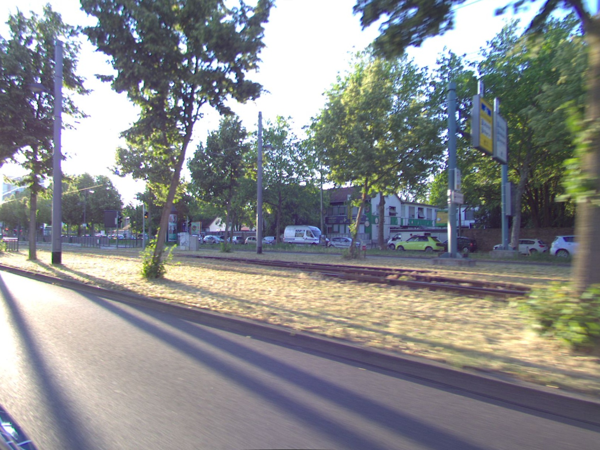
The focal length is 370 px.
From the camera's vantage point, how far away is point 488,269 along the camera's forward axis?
13.7m

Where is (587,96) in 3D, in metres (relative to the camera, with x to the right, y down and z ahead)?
(2.92, -1.27, 3.88)

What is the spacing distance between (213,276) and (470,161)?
25450mm

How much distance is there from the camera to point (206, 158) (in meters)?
24.8

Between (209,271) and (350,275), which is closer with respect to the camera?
(350,275)

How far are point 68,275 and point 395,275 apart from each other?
10062mm

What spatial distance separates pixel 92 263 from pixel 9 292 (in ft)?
25.8

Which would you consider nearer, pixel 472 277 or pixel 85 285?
pixel 85 285

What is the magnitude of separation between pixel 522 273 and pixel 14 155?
65.4 ft

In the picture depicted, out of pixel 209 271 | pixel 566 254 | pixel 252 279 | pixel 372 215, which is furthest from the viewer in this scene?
pixel 372 215

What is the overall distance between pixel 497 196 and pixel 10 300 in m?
42.0

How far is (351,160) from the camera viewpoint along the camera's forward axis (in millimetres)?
19130

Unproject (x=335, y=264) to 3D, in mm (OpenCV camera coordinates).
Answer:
(1493, 1645, 15855)

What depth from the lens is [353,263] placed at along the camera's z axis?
17.3 m

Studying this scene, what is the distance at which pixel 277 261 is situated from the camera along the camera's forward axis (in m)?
17.7

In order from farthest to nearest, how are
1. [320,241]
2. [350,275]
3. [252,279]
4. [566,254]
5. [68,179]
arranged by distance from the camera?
[320,241], [566,254], [68,179], [350,275], [252,279]

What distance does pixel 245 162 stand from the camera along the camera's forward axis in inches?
1008

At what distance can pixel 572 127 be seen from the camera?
1226 centimetres

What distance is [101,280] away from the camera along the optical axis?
955 cm

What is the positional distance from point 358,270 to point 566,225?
40.2 m

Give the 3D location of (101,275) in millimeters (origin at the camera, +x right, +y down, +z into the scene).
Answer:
(-6089, 1502, 11336)

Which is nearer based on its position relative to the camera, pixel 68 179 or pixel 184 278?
pixel 184 278

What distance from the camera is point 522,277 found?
10949 millimetres
